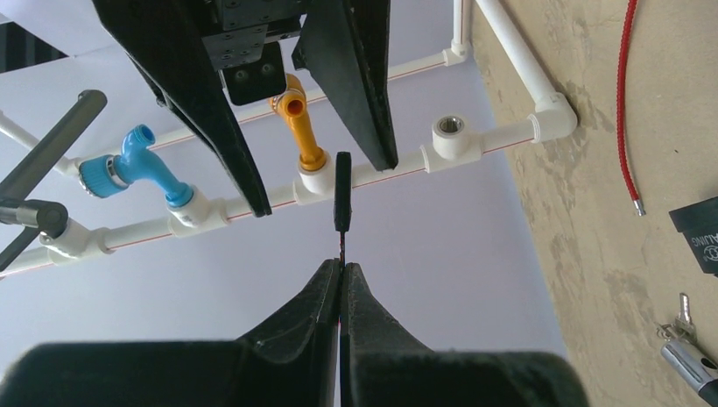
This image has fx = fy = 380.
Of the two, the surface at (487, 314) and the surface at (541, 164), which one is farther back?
The surface at (487, 314).

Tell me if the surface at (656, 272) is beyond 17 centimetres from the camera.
Yes.

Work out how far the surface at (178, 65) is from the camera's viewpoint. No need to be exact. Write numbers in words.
Twelve centimetres.

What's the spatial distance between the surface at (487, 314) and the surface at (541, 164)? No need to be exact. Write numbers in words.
Thirty centimetres.

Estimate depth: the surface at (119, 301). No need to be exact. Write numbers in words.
Seventy-nine centimetres.

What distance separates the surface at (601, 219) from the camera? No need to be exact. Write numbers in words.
Forty-one centimetres.

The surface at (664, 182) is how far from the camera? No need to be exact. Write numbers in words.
Thirty centimetres.

